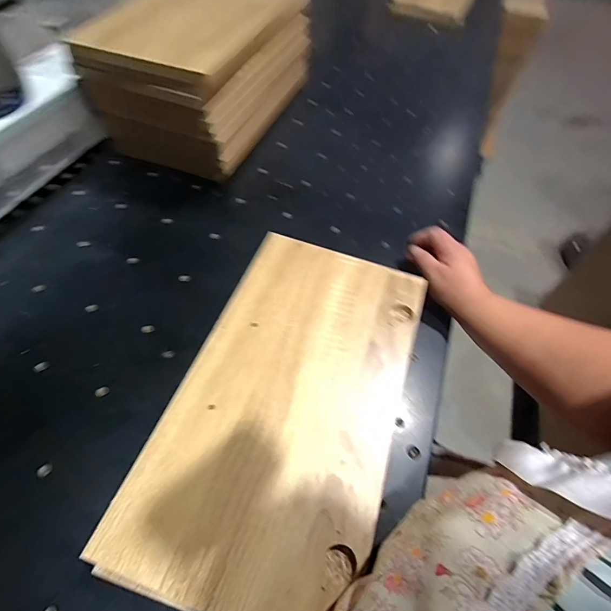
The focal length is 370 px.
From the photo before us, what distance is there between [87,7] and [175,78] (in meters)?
0.388

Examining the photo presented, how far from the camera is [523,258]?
182.3cm

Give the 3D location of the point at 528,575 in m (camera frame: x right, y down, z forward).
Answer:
(0.106, 0.128, 0.171)

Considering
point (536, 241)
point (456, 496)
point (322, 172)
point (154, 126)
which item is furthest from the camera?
point (536, 241)

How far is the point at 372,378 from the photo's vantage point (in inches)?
14.22

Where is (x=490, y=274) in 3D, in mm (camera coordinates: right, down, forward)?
(957, -157, 1924)

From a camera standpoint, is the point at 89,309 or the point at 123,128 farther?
the point at 123,128

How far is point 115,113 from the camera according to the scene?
0.541 m

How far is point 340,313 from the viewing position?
0.405 m

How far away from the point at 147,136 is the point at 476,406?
4.194ft

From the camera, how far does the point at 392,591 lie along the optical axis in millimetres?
203

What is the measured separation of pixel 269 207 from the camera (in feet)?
1.839

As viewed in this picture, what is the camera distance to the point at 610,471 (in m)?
0.197

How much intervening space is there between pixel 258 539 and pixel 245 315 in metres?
0.207

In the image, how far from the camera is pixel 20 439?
1.140 feet

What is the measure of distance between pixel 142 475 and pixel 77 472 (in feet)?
0.301

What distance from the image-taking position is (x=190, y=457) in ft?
1.008

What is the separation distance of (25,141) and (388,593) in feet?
1.983

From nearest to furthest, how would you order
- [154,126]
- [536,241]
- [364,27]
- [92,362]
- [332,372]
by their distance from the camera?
[332,372], [92,362], [154,126], [364,27], [536,241]

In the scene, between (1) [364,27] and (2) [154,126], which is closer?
(2) [154,126]

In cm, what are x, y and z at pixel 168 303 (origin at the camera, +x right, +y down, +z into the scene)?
(-16.6, -0.2, 44.8)

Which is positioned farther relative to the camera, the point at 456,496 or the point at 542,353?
the point at 542,353

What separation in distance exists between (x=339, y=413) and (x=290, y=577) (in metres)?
0.131
